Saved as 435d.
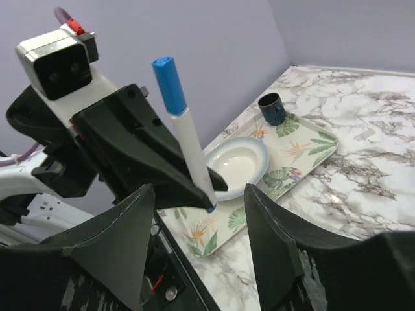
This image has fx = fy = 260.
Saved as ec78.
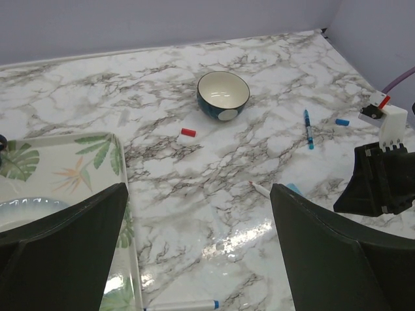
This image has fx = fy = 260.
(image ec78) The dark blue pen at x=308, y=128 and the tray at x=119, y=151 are 425 millimetres apart.
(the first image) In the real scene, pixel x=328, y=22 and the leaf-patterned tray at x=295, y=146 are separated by 382 millimetres, point to point.
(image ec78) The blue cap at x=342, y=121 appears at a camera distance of 629 millimetres.
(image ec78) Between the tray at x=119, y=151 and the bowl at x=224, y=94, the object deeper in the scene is the bowl.
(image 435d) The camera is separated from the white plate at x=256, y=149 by 677 millimetres.
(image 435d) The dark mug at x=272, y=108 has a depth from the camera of 708 millimetres.
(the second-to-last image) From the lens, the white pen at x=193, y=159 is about 167 millimetres away.
